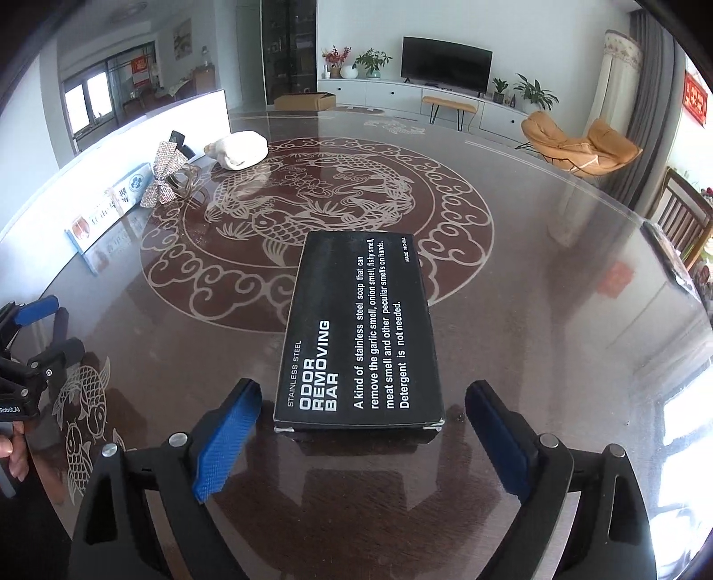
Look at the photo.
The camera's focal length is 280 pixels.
Quick one: depth of the black box at (359, 335) (centimeters)? Round it. Number only.
10
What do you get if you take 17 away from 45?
You get 28.
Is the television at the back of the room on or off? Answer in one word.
Off
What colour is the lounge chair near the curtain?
The lounge chair is tan-orange.
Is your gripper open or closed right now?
My gripper is open, with its two fingers spread apart.
